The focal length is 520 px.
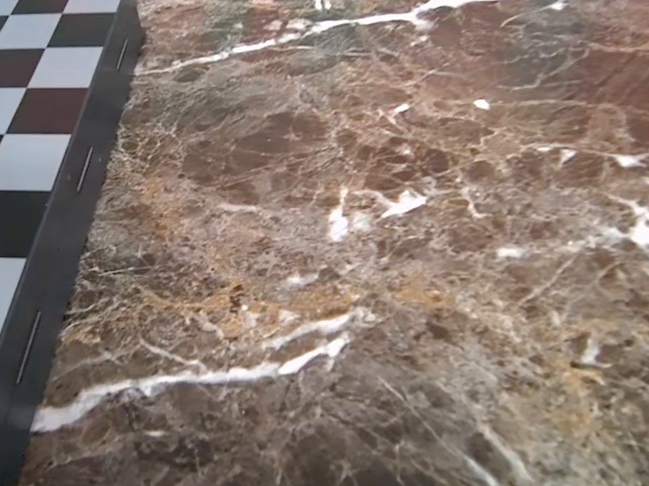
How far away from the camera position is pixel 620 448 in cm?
17.6

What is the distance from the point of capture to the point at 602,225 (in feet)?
0.741

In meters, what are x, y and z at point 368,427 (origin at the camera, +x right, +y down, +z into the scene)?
(0.012, 0.053, 0.171)

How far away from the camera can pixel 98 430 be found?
0.527 ft

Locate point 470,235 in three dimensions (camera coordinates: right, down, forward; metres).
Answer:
(0.053, -0.003, 0.218)

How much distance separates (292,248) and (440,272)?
0.055m

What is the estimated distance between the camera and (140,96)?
0.258 metres

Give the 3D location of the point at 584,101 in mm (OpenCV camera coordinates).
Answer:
(115, -62, 269)

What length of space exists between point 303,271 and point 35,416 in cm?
10.5

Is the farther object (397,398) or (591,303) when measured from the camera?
(591,303)

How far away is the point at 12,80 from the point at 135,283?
0.101 metres

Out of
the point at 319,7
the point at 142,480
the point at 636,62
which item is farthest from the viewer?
the point at 319,7

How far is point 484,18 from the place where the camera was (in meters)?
0.306

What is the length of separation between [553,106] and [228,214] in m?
0.157

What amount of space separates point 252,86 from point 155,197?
0.082 metres

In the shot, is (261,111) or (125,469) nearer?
(125,469)

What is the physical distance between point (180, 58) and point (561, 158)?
19.0 centimetres

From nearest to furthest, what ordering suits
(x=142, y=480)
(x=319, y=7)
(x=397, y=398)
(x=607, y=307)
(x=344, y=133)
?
(x=142, y=480), (x=397, y=398), (x=607, y=307), (x=344, y=133), (x=319, y=7)

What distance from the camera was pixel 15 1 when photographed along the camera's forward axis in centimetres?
23.7

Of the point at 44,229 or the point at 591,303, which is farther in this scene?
the point at 591,303

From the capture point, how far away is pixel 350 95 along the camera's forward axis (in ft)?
0.865

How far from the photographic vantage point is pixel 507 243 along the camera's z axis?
21.7cm

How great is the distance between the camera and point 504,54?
0.942 feet
